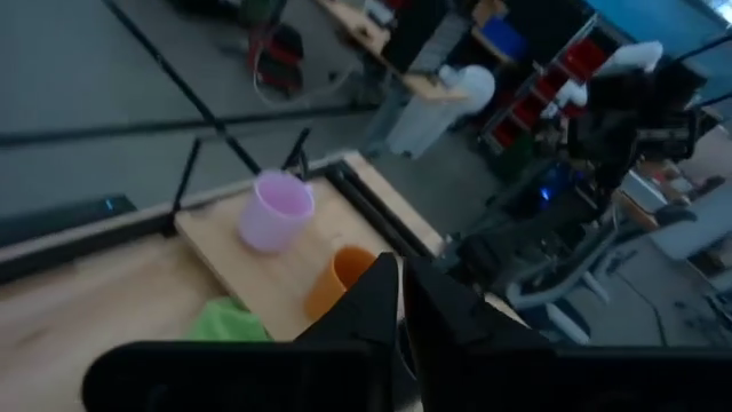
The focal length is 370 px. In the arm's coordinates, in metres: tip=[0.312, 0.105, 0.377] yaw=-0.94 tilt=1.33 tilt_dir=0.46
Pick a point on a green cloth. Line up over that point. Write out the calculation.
Green cloth: pixel (227, 324)
Where the gripper would land: below the picture
Error right in the picture ≈ 0.014 m
Error up in the picture ≈ 0.194 m
Picture right, in the arm's axes = (cos(yaw), sin(yaw)) = (cos(-0.94), sin(-0.94)) = (0.590, -0.808)
Picture up, in the arm's axes = (-sin(yaw), cos(yaw)) = (0.808, 0.590)
Move = error right × picture right + error up × picture up = 0.014 × (0.590, -0.808) + 0.194 × (0.808, 0.590) = (0.165, 0.103) m
New position = tip + move = (0.312, 0.105) + (0.165, 0.103) = (0.477, 0.208) m
Distance to move = √(0.165² + 0.103²) = 0.195 m
Lined up before moving (within 0.02 m)? 0.195 ≥ 0.02, so no
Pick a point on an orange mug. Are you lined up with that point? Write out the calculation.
Orange mug: pixel (351, 259)
Where the gripper would land: below the picture
Error right in the picture ≈ 0.130 m
Error up in the picture ≈ 0.295 m
Picture right, in the arm's axes = (cos(yaw), sin(yaw)) = (cos(-0.94), sin(-0.94)) = (0.590, -0.808)
Picture up, in the arm's axes = (-sin(yaw), cos(yaw)) = (0.808, 0.590)
Move = error right × picture right + error up × picture up = 0.130 × (0.590, -0.808) + 0.295 × (0.808, 0.590) = (0.315, 0.069) m
New position = tip + move = (0.312, 0.105) + (0.315, 0.069) = (0.627, 0.174) m
Distance to move = √(0.315² + 0.069²) = 0.322 m
Lined up (within 0.02 m)? 0.322 ≥ 0.02, so no
